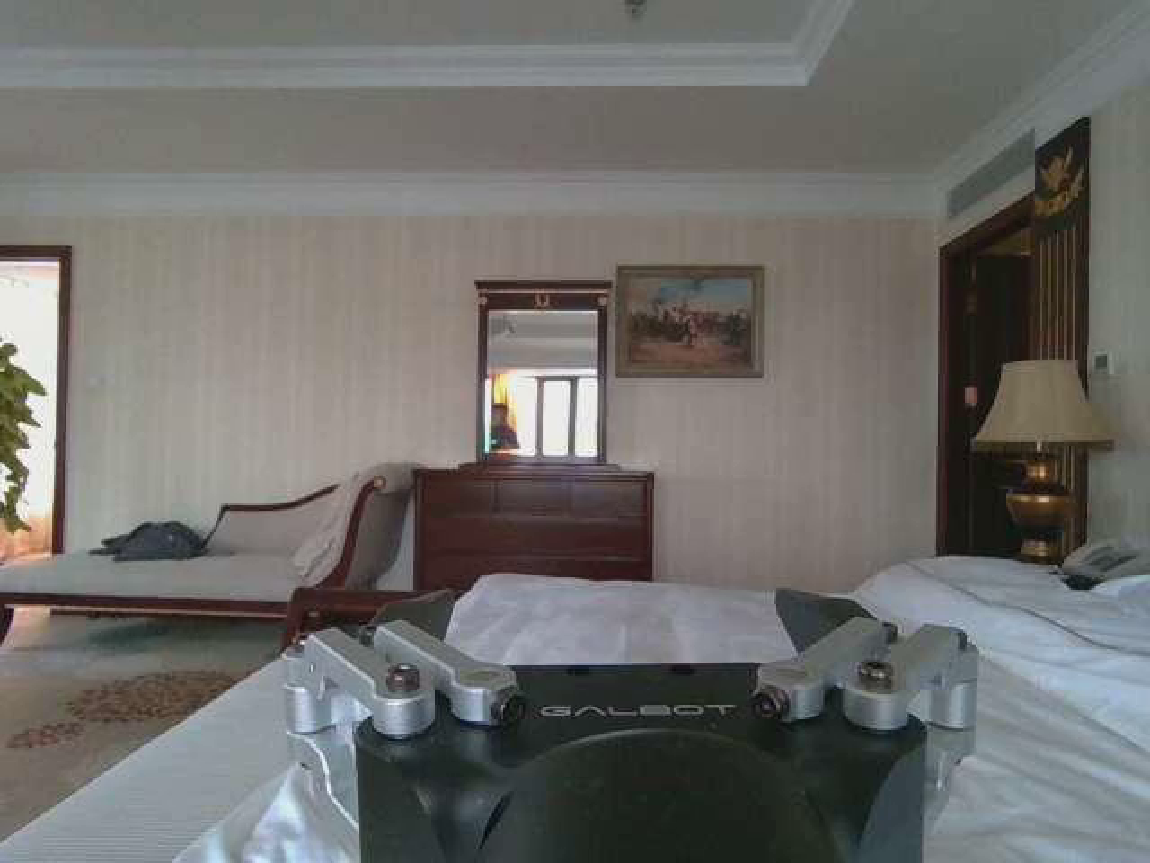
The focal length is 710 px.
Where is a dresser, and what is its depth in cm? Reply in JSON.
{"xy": [534, 524], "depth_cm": 341.4}
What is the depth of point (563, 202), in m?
3.89
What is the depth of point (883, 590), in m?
1.80
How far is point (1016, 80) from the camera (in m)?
2.86
